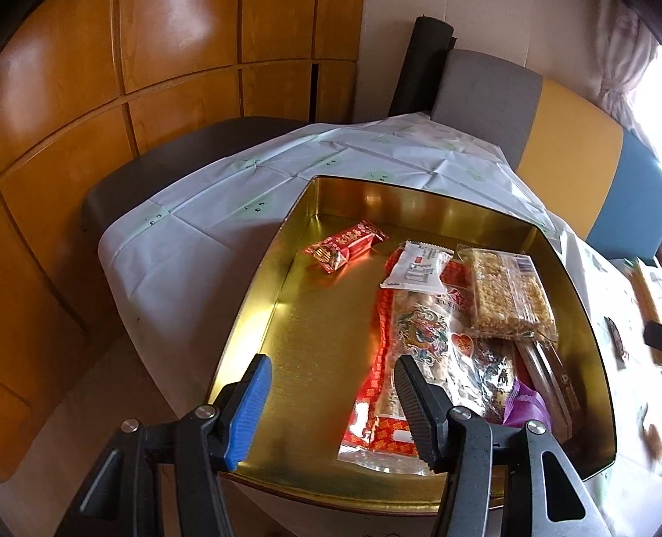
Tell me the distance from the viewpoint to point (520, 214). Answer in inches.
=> Roughly 14.4 in
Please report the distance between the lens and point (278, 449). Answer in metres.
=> Roughly 0.136 m
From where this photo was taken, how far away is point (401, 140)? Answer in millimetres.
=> Roughly 549 mm
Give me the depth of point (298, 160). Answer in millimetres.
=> Roughly 426 mm
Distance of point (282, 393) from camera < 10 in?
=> Yes
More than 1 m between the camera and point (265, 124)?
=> No
